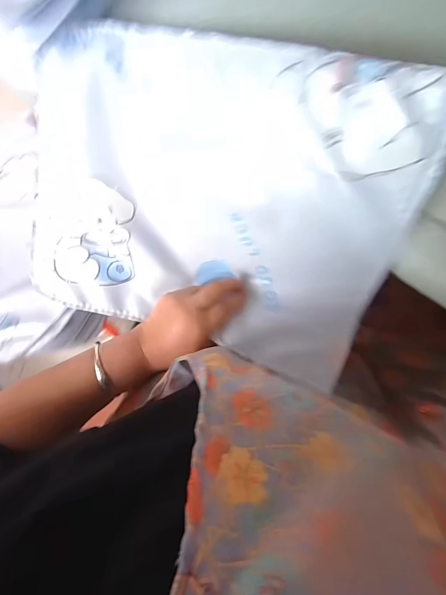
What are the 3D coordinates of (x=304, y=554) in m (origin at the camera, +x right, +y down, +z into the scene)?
(0.037, 0.118, 0.163)

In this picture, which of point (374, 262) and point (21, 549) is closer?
point (21, 549)

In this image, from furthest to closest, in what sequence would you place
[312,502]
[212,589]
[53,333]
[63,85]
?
[53,333] > [63,85] > [312,502] > [212,589]

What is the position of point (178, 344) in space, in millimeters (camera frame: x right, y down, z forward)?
(-50, 47, 341)

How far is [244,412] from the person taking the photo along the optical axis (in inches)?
8.73

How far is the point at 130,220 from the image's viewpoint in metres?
0.362

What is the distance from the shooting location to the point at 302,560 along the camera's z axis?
161 mm

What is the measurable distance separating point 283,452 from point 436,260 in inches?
9.24

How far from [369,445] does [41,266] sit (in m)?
0.387

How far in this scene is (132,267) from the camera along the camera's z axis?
0.390 metres

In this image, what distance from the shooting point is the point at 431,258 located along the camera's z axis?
11.97 inches

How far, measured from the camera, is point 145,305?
40.8cm

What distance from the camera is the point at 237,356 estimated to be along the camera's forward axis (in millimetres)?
341

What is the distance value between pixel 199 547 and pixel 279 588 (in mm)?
36

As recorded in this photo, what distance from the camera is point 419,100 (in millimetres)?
216

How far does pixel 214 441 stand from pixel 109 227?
10.83 inches

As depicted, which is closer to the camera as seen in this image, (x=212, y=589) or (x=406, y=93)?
(x=212, y=589)

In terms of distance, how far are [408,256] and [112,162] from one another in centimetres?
33.5

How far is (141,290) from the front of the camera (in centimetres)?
40.3

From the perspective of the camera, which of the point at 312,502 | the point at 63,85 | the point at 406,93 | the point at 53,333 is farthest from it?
the point at 53,333

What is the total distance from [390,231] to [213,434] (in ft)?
0.754

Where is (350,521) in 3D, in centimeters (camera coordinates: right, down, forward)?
(6.6, 11.4, 18.1)

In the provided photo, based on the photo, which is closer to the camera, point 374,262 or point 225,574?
point 225,574
